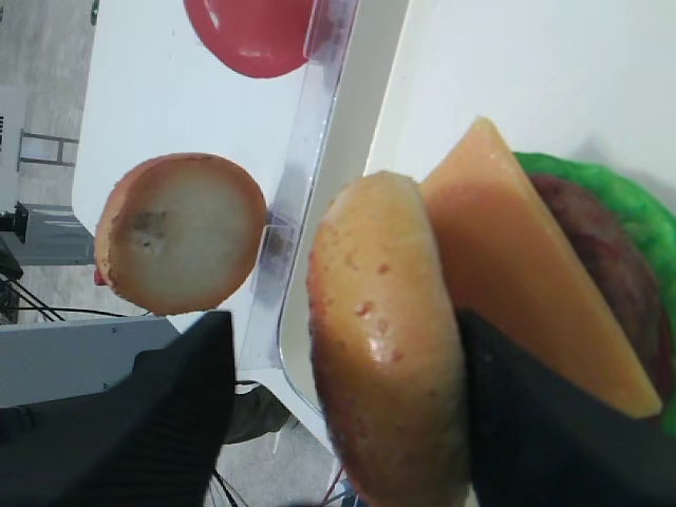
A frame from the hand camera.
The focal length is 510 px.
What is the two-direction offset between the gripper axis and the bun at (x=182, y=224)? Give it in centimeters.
To line the gripper up with the bun at (x=182, y=224) in its own frame, it should move 8.5 cm left and 2.9 cm down.
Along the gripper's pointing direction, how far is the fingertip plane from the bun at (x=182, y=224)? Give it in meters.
The along-axis distance from the fingertips to the bun at (x=182, y=224) works out to 0.161 m.
